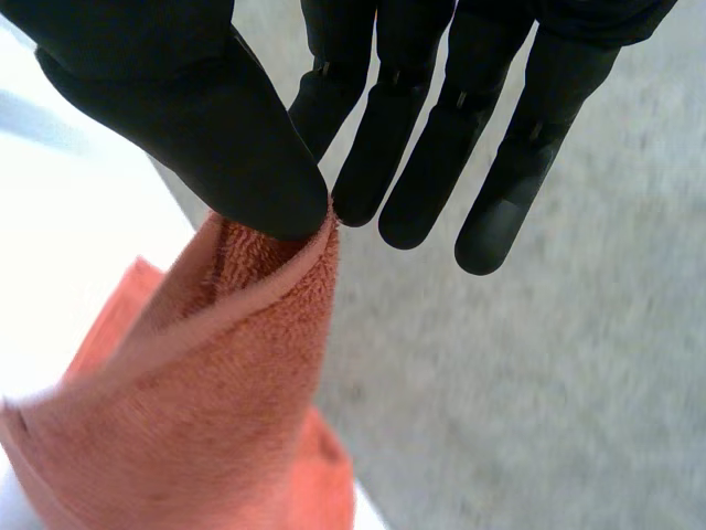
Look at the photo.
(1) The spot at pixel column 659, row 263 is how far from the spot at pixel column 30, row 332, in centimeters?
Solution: 65.7 cm.
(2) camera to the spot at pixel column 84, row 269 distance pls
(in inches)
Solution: 18.1 in.
